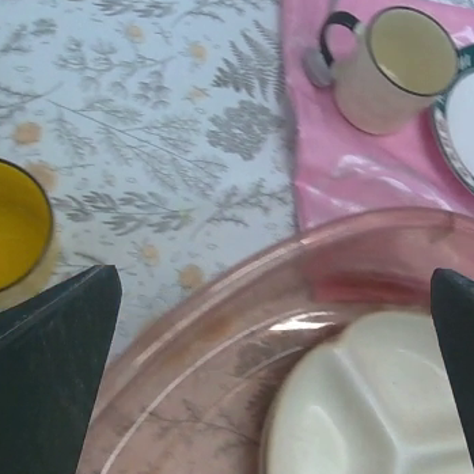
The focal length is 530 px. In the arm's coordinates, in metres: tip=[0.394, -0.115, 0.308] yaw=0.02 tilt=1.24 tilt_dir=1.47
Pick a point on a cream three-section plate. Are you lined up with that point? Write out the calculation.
Cream three-section plate: pixel (366, 458)
Spot straight below the gripper: (191, 335)
Offset right in the image: about 0.159 m
Offset up in the image: about -0.070 m
Image right, in the arm's axes = (cos(yaw), sin(yaw)) = (cos(0.02), sin(0.02)) = (1.000, 0.020)
Image up, in the arm's axes = (-sin(yaw), cos(yaw)) = (-0.020, 1.000)
Move = offset right * image right + offset up * image up = 0.159 * (1.000, 0.020) + (-0.070) * (-0.020, 1.000) = (0.160, -0.067) m
Target = tip + move = (0.394, -0.115) + (0.160, -0.067) = (0.554, -0.182) m
Length of the move = sqrt(0.160^2 + (-0.067)^2) = 0.173 m
Lined up (within 0.02 m)? 0.173 >= 0.02, so no
